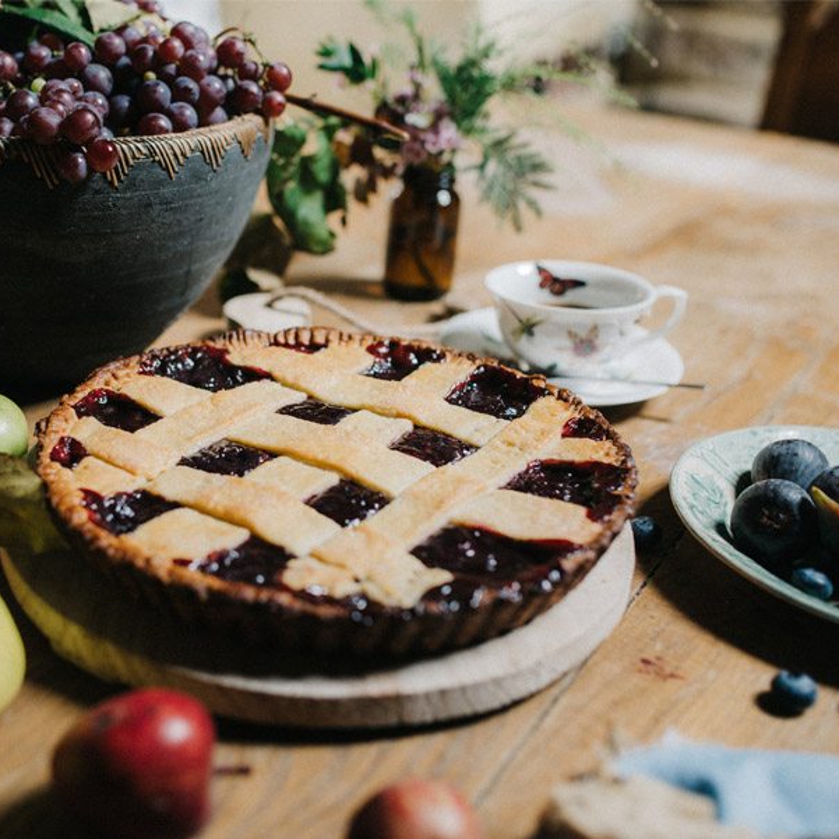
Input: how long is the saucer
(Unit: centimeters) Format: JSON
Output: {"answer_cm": 14.1}
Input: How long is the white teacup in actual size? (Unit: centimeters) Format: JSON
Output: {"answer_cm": 10.2}
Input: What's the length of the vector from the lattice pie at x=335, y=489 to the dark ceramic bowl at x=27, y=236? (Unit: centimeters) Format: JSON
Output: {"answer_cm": 19.6}
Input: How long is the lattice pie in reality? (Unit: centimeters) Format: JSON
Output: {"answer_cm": 25.7}
